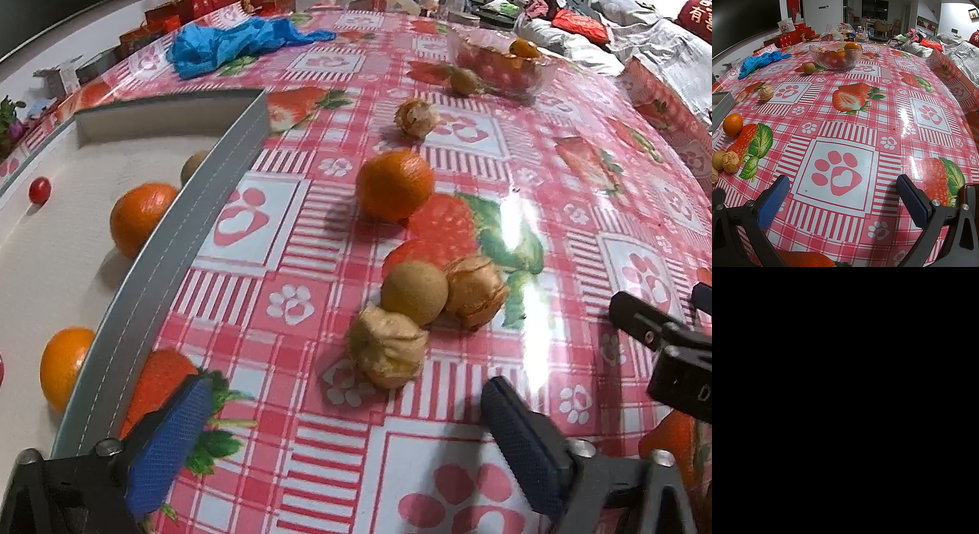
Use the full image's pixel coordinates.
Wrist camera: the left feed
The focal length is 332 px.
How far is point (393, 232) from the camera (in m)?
0.159
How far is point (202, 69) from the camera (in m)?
0.291
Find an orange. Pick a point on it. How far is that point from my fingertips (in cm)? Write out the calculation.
Where the fingertips would meet: pixel (344, 369), depth ≈ 13.1 cm
Orange: pixel (394, 183), depth ≈ 13.9 cm
Forward = object depth - fingertip depth = 13.9 - 13.1 = 0.8 cm
Right of the fingertips ≈ 2.2 cm
Down from the fingertips ≈ -7.8 cm
Straight-line distance = √(forward² + right² + down²) = √(0.8² + 2.2² + (-7.8)²) = 8.1 cm
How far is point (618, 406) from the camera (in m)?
0.106
